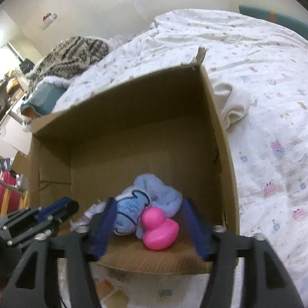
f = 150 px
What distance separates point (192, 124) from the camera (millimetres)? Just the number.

211

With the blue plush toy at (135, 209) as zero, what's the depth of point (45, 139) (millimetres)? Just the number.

60

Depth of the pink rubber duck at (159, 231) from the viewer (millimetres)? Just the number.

143

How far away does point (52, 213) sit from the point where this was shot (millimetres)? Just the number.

129

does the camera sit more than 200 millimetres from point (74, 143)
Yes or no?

Yes.

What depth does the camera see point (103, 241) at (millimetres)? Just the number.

73

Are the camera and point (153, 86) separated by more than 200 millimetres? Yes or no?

No.

